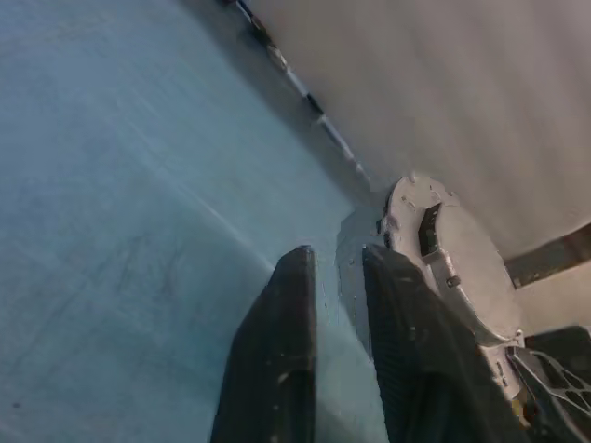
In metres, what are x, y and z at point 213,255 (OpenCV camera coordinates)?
(-0.045, 0.019, 0.205)

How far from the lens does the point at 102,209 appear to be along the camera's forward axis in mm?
160

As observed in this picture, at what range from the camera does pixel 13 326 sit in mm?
109

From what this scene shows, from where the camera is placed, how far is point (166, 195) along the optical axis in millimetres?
201

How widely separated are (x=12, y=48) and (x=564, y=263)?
39.03 inches

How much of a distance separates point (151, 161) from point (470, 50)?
557 millimetres

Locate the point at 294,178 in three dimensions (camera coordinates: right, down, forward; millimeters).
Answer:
(0, -45, 381)

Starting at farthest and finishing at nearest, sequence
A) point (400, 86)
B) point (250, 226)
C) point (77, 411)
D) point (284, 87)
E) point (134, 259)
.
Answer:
point (400, 86)
point (284, 87)
point (250, 226)
point (134, 259)
point (77, 411)

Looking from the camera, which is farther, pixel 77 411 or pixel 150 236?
pixel 150 236

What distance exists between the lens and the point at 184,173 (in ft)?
0.75

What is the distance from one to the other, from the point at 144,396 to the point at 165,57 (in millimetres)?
264

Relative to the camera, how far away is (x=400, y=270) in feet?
0.27

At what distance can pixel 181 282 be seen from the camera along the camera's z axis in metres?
0.17

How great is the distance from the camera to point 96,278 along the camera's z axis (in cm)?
13.9

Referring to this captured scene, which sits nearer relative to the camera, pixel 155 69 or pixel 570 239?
pixel 155 69

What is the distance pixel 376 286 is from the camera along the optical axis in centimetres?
8.1

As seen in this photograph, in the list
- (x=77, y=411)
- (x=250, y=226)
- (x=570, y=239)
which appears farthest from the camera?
(x=570, y=239)

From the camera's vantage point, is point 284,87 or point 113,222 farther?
point 284,87

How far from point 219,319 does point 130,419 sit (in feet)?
0.21

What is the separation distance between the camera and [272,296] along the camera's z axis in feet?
0.25

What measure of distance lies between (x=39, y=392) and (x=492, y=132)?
704 millimetres

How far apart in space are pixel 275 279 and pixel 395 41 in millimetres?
601

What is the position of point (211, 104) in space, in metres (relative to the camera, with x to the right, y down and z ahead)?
(-0.072, -0.102, 0.319)
